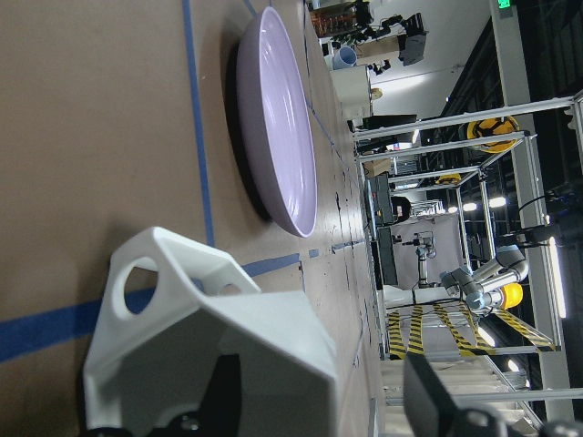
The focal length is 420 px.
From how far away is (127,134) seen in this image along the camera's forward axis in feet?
0.558

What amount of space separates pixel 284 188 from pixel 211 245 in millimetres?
178

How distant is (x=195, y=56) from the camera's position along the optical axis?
0.248 meters

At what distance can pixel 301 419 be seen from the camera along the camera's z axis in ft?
0.391

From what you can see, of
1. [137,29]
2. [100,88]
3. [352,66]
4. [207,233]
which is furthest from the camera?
[352,66]

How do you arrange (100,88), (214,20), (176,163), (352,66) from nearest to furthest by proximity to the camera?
(100,88) < (176,163) < (214,20) < (352,66)

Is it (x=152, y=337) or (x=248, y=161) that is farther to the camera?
(x=248, y=161)

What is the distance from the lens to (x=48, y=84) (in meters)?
0.131

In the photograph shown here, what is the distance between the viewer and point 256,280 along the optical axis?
0.308m

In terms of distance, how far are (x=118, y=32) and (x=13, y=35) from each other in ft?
0.193

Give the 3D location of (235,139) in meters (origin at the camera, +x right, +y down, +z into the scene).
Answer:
(-0.043, -0.056, 0.300)

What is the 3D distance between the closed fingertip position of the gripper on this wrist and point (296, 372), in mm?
43

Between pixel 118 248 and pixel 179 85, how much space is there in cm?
11.0

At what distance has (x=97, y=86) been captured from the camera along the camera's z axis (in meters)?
0.155

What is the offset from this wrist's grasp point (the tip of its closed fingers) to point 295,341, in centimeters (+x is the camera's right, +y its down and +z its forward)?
(-1.2, -2.1, -3.2)

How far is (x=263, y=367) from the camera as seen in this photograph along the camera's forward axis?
128mm

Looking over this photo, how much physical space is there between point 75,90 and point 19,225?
5.4cm

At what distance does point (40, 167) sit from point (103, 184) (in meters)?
0.028

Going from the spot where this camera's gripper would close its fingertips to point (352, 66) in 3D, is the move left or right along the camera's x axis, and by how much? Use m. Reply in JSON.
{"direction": "right", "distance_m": 0.196}

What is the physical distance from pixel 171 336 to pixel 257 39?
221 mm

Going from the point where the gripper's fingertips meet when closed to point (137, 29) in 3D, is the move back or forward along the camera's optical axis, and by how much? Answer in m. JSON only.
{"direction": "forward", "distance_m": 0.027}

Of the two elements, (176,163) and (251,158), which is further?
(251,158)

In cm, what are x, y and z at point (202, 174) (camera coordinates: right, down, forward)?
(-5.2, -2.5, 23.8)

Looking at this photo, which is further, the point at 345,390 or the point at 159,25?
the point at 345,390

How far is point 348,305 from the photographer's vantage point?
2.934ft

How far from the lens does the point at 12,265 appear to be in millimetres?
110

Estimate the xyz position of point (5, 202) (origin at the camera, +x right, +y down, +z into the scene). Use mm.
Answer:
(-76, -4, 111)
